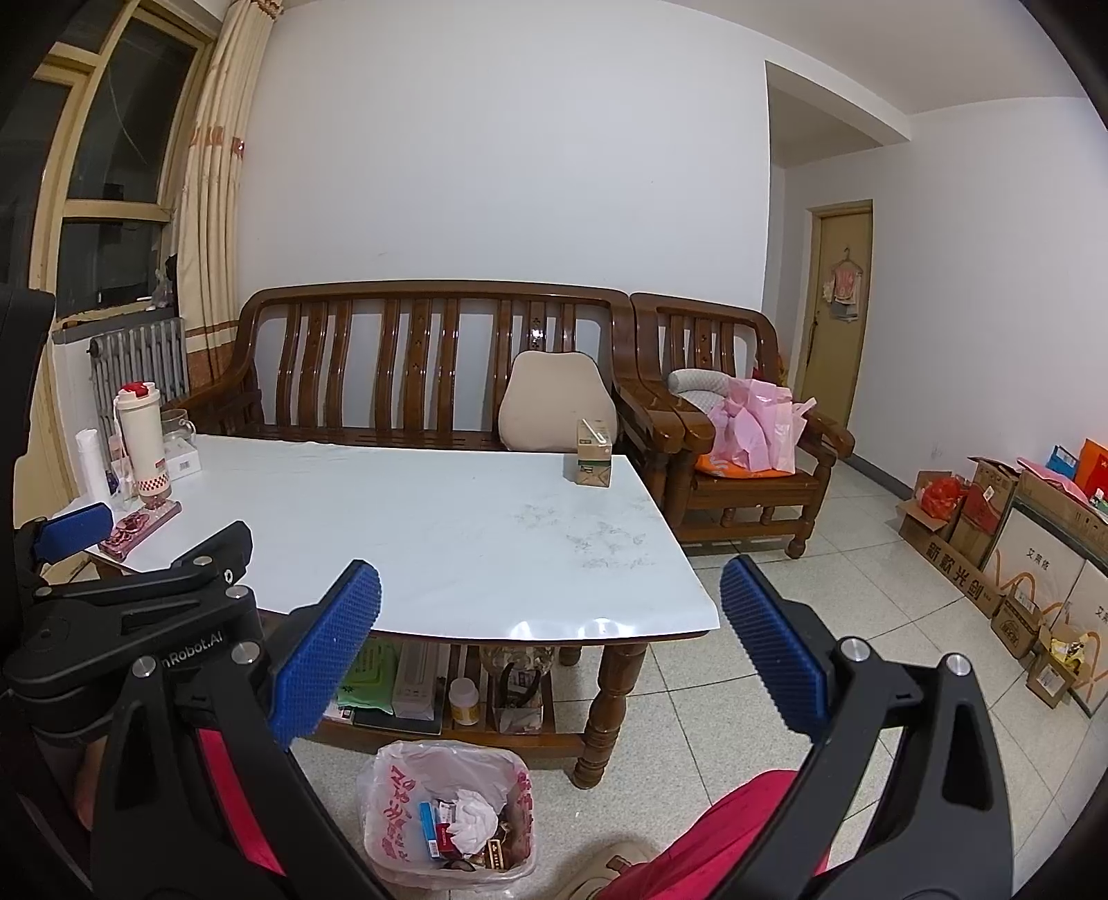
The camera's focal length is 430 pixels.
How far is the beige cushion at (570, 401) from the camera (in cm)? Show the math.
Physical size ≈ 38.5 cm
Edge pixels: (502, 400), (612, 403)
Apparent size = √((612 − 502)² + (403 − 400)²) = 110 px
Depth = focal length × physical size ÷ apparent size = 430 × 38.5 ÷ 110 = 150.5 cm
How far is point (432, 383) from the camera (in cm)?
160.6
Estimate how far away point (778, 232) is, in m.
3.13
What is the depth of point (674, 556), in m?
0.52
